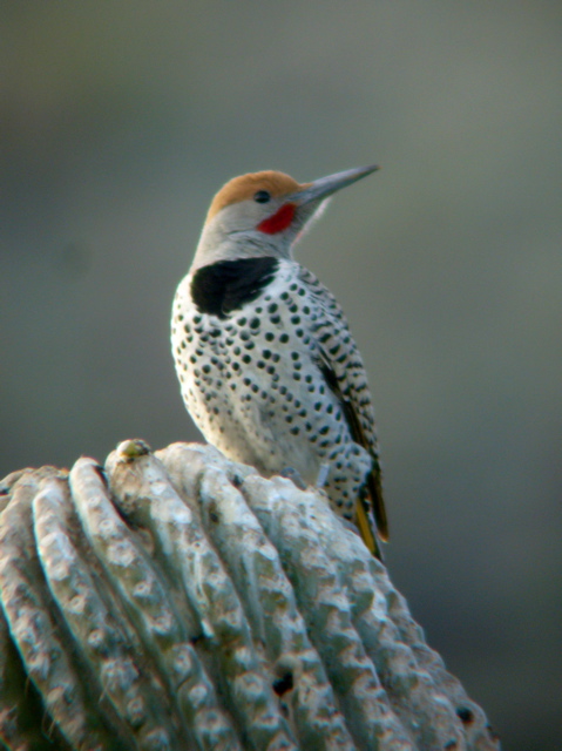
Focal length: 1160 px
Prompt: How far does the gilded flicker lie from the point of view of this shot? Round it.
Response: 17 inches.

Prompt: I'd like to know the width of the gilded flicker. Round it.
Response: 3 inches.

